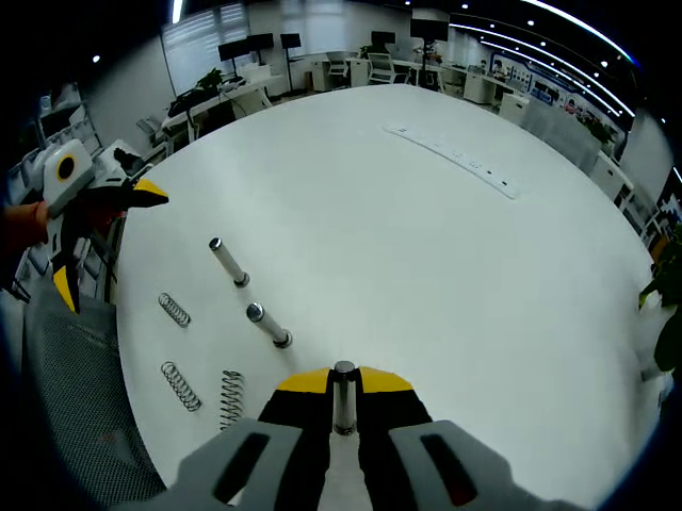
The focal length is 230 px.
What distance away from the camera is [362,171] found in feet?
1.005

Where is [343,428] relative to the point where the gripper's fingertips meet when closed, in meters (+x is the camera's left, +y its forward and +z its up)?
(0.005, 0.000, -0.053)

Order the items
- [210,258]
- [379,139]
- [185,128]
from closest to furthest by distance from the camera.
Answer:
[210,258], [379,139], [185,128]

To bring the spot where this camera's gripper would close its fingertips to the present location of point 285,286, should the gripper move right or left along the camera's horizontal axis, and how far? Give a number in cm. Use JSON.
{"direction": "left", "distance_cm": 6.0}

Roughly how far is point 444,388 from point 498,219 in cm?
22.3

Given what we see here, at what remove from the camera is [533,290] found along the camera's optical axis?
182mm

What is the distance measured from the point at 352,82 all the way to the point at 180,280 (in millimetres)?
4034

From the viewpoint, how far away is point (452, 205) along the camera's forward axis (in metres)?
0.259

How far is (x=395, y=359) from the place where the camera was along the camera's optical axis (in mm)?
161

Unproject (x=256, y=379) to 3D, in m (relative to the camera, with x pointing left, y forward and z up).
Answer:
(0.072, 0.154, -0.093)

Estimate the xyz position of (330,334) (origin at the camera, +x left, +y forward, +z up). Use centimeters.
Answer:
(1.2, 17.5, -5.7)

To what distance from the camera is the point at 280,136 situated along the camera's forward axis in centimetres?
41.3

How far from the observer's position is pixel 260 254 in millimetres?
227

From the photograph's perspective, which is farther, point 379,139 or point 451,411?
point 379,139

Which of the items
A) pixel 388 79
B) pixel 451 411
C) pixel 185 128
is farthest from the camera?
pixel 388 79

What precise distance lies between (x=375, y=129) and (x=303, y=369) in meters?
0.451

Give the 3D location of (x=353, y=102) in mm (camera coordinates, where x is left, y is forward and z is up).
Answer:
(-23, 553, 488)

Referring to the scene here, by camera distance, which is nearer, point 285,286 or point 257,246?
point 285,286

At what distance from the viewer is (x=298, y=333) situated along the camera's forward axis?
17.7cm

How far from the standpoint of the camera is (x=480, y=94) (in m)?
3.054

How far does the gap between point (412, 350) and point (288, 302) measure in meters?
0.114

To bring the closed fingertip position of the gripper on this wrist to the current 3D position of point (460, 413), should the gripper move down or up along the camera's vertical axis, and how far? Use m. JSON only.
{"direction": "down", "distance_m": 0.054}

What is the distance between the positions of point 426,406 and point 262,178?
0.355 m

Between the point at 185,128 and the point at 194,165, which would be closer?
the point at 194,165

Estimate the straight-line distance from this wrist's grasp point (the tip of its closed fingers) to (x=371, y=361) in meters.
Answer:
0.042

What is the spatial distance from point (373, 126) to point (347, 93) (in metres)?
0.401

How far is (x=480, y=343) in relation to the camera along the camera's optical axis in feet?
0.525
